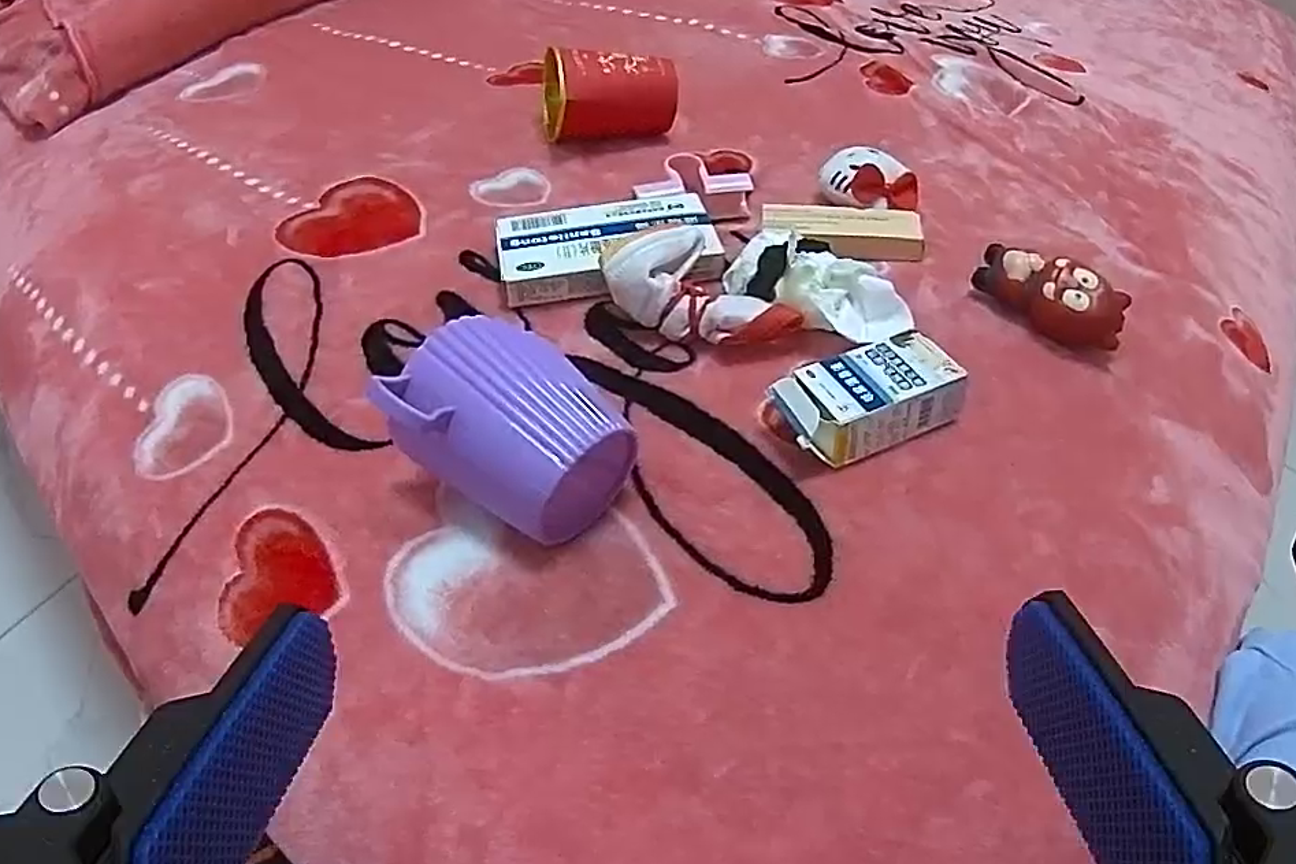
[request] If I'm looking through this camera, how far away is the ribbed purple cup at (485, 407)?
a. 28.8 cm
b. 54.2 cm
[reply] a
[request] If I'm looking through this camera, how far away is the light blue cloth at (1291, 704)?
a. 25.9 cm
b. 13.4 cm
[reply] a
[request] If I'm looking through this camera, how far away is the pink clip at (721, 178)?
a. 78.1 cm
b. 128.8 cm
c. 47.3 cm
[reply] c
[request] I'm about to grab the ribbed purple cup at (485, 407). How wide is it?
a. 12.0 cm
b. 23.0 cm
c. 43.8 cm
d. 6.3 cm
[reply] d
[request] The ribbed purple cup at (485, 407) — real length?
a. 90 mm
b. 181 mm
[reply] a
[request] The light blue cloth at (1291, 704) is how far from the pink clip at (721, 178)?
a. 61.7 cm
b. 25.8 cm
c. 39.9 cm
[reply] c
